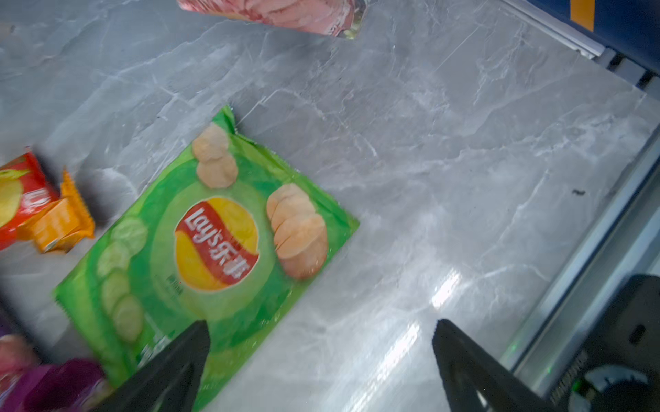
Measured from the fingertips, the small yellow packet is 27.0 centimeters away.
To be level with the green bag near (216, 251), the gripper must still advance 10.2 centimeters.
Compared with the fingertips, the green bag sits off to the side by 8.9 centimeters to the left.
